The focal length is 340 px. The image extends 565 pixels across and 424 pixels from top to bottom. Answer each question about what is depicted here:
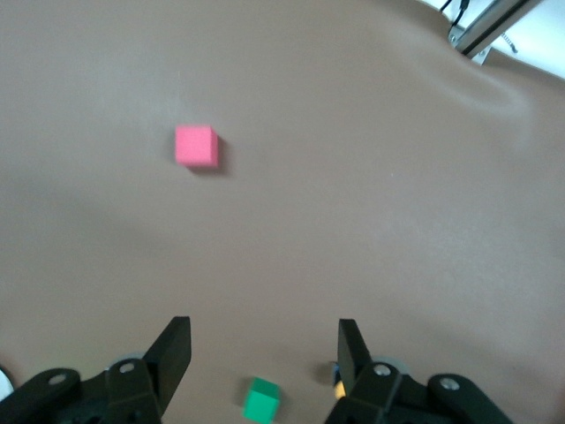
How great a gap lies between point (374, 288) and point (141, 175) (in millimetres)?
476

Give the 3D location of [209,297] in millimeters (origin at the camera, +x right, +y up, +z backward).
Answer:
(-139, -149, -628)

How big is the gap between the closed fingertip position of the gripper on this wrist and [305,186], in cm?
47.8

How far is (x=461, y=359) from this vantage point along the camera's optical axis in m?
0.627

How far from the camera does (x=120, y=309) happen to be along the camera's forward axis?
0.629 m

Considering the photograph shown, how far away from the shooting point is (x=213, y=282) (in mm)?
628

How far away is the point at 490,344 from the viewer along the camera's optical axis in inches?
24.70

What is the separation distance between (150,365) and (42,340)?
2.221 feet

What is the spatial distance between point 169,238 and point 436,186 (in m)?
0.498

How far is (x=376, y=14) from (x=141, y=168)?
0.515 m

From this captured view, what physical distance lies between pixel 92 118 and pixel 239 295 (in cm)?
42.4

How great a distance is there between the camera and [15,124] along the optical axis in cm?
62.7

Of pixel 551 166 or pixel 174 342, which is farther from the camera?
pixel 551 166

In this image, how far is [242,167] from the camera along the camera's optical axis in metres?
0.626

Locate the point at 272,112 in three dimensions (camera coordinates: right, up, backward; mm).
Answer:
(-24, 188, -625)

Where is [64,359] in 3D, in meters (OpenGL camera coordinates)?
(-0.411, -0.266, -0.630)

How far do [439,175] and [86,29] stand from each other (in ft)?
2.308

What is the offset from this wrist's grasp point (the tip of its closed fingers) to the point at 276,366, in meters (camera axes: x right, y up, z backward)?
(-0.005, -0.214, -0.464)

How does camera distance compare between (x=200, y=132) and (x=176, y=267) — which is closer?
(x=200, y=132)

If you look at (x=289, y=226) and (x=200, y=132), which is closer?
(x=200, y=132)

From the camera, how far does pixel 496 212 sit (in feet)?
2.052

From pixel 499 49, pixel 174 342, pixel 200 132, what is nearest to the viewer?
pixel 174 342

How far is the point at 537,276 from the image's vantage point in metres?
0.626

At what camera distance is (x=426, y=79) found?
62.3 centimetres

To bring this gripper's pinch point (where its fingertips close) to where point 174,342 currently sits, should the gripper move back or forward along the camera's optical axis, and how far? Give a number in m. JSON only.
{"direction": "back", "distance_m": 0.031}

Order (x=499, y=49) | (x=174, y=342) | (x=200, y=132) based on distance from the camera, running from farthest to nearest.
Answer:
(x=499, y=49), (x=200, y=132), (x=174, y=342)

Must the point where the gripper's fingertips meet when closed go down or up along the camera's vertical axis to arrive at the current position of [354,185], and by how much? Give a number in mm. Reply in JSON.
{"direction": "up", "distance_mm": 117}
